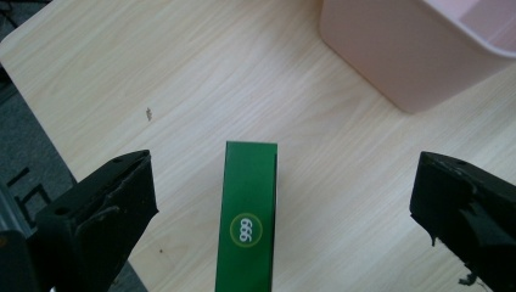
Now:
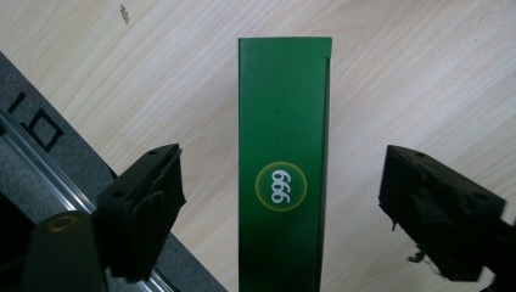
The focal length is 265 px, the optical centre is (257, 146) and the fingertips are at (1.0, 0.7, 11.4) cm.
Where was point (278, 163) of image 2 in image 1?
[245, 214]
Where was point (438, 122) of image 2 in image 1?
[385, 207]
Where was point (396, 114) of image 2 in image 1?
[352, 199]
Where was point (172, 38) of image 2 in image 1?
[181, 133]
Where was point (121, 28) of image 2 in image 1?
[144, 123]
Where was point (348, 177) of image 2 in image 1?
[317, 251]
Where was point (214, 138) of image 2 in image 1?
[205, 212]
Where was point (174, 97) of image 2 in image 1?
[177, 177]
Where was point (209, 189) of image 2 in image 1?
[196, 258]
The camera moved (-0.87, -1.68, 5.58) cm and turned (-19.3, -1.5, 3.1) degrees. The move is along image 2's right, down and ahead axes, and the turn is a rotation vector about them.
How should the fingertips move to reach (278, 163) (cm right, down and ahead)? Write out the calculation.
Match in image 1: (245, 214)
Lens distortion: small
Corrected for the turn = (245, 214) rotated by (19.3, 1.5, -3.1) degrees = (253, 124)
Disparity in y = 124 - 163 = -39 px
Pixels from centre = 124 - 146 = -22 px
Depth = (focal length * move down - pixels from centre * move ahead) / disparity = (265 * (-1.68) - (-22) * 5.58) / (-39) = (-445.2 - (-122.76)) / (-39) = -322.44 / (-39) = 8.3 cm
Right of the camera = (x - centre x) * depth / focal length = (278 - 257) * 8.3 / 265 = 0.7 cm
Down from the camera = (y - centre y) * depth / focal length = (163 - 146) * 8.3 / 265 = 0.5 cm
Offset = (right, down, depth) - fingertips = (0.7, 0.5, 8.3) - (1.0, 0.7, 11.4) = (-0.3, -0.2, -3.1) cm
Between the fingers? maybe
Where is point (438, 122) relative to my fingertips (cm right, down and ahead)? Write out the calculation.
Match in image 1: (385, 207)
Lens distortion: small
Corrected for the turn = (385, 207) rotated by (19.3, 1.5, -3.1) degrees = (392, 110)
Disparity in x = 392 - 438 = -46 px
Pixels from centre = 392 - 257 = 135 px
Depth = (focal length * move right - pixels from centre * move ahead) / disparity = (265 * (-0.87) - 135 * 5.58) / (-46) = (-230.55 - 753.3) / (-46) = -983.85 / (-46) = 21.4 cm
Right of the camera ~ 14.8 cm
Down from the camera ~ -2.0 cm
Offset = (right, down, depth) - fingertips = (14.8, -2.0, 21.4) - (1.0, 0.7, 11.4) = (13.8, -2.7, 10.0) cm
Between the fingers? no
